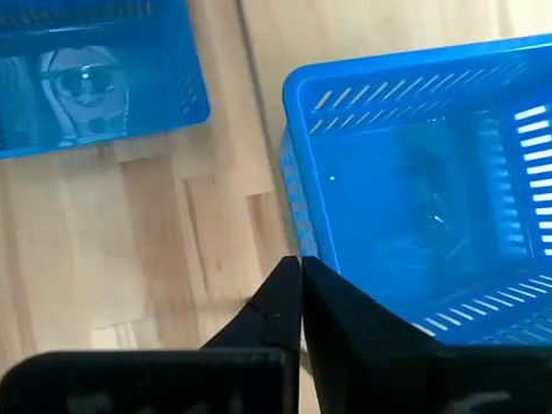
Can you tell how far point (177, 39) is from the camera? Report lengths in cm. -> Close to 26.9 centimetres.
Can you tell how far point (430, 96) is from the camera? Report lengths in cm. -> Close to 28.3 centimetres.
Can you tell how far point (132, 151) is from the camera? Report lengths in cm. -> Close to 28.3 centimetres.
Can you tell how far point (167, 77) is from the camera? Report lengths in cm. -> Close to 29.2 centimetres.
